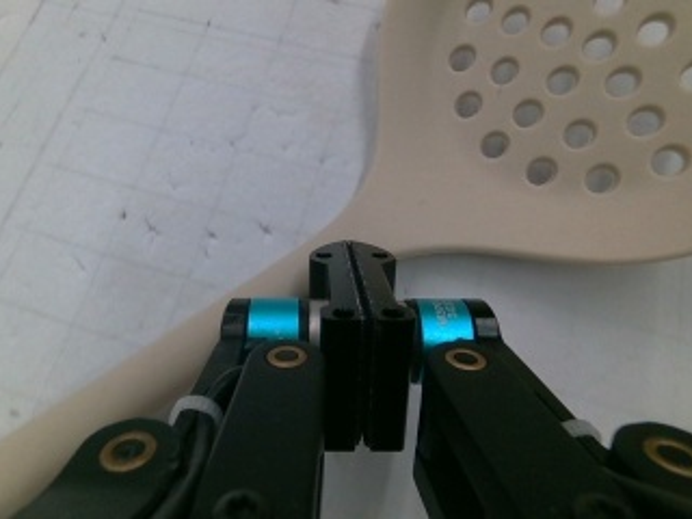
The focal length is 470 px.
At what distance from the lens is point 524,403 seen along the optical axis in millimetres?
62

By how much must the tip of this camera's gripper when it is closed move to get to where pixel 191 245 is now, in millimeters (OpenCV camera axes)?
(-40, -11, 7)

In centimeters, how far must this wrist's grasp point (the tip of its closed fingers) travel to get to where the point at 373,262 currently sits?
2.4

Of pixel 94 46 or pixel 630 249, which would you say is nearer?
pixel 630 249

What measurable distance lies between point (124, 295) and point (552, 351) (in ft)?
0.353

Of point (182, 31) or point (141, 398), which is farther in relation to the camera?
point (182, 31)

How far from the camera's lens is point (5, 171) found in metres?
0.125

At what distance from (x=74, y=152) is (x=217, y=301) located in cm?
6.3

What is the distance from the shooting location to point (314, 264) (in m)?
0.093

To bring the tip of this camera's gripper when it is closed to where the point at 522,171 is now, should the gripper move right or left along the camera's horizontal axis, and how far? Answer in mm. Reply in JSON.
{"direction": "right", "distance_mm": 40}

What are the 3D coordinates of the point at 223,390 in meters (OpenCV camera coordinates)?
(-0.018, 0.019, 0.068)

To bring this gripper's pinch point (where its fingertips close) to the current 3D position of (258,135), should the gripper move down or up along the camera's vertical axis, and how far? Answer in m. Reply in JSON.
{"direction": "up", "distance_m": 0.043}

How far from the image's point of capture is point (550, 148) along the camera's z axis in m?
0.108

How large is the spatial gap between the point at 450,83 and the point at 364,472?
9.6 centimetres

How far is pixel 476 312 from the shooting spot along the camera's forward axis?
0.083m

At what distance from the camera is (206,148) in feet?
0.428

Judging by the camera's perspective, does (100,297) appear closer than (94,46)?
Yes

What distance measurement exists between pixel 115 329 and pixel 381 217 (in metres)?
0.072

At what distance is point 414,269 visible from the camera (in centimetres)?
10.6

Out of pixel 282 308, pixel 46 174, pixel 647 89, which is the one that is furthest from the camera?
pixel 46 174

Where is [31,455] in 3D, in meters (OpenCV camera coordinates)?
(-0.063, 0.039, 0.088)

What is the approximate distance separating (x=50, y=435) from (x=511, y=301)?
0.109m

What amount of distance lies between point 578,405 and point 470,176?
5.9cm

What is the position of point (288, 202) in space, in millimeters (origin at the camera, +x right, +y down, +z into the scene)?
(-16, -16, 127)

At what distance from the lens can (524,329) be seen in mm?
120

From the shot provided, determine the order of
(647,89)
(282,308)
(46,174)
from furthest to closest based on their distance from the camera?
(46,174)
(647,89)
(282,308)

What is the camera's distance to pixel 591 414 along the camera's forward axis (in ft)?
0.375
